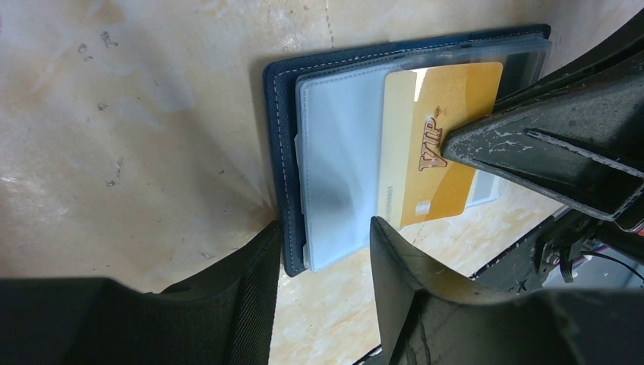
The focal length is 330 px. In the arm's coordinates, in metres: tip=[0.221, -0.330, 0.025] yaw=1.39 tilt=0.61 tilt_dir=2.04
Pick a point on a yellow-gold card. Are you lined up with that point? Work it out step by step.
Yellow-gold card: pixel (439, 96)
Where the gripper would land if lowered vertically: (323, 221)
Offset right in the image ≈ 0.056 m
Offset up in the image ≈ 0.052 m
Image right, in the arm's axes = (cos(yaw), sin(yaw)) = (cos(1.39), sin(1.39)) = (0.180, 0.984)
Image up, in the arm's axes = (-sin(yaw), cos(yaw)) = (-0.984, 0.180)
Move = offset right · image right + offset up · image up = 0.056 · (0.180, 0.984) + 0.052 · (-0.984, 0.180) = (-0.041, 0.064) m
Target = tip + move = (0.221, -0.330) + (-0.041, 0.064) = (0.180, -0.266) m
Distance to move = √((-0.041)² + 0.064²) = 0.076 m
Lined up (within 0.02 m)? 0.076 ≥ 0.02, so no
